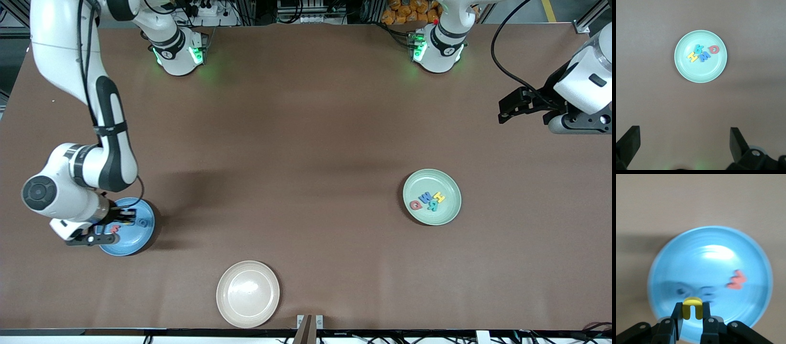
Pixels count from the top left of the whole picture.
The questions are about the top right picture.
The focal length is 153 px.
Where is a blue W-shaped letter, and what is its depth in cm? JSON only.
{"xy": [705, 55], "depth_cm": 59.5}
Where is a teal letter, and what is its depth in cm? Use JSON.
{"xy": [699, 49], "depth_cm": 58.8}
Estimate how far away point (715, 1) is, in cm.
56.2
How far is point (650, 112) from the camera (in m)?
0.65
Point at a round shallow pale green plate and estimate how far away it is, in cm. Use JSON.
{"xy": [682, 65], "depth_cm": 60.1}
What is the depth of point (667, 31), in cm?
58.5
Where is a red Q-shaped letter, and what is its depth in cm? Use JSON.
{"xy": [713, 49], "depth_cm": 59.1}
